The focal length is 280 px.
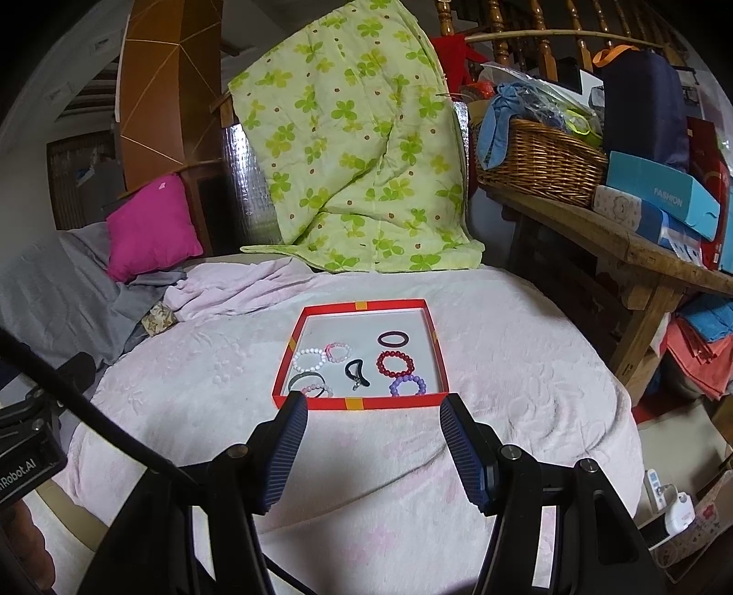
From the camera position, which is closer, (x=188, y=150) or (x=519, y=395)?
(x=519, y=395)

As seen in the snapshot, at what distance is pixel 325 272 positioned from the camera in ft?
2.769

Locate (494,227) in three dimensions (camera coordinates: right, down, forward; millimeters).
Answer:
(536, -418, 1100)

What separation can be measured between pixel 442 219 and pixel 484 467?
1011 millimetres

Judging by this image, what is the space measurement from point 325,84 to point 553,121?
792 millimetres

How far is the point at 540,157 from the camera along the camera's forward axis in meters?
0.555

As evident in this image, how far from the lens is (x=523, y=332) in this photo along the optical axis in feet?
1.767

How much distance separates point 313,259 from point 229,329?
37.4cm

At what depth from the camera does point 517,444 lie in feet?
1.069

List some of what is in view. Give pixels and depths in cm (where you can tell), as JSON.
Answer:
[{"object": "power strip", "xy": [660, 494]}, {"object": "wicker basket", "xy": [541, 165], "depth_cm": 56.8}, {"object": "wooden bench", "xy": [642, 256]}, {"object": "green clover quilt", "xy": [362, 151], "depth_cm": 88.0}, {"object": "black hair tie", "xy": [356, 370]}, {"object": "white bead bracelet", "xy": [309, 359]}]

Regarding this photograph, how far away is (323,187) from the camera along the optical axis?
3.048 ft

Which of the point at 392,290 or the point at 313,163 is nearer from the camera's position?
the point at 392,290

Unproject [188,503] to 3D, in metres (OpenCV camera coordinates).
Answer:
(-0.053, 0.052, 0.056)

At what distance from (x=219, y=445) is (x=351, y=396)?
225mm

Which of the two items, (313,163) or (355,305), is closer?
(355,305)

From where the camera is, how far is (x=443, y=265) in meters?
0.813

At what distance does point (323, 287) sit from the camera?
0.777 meters

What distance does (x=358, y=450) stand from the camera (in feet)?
1.144
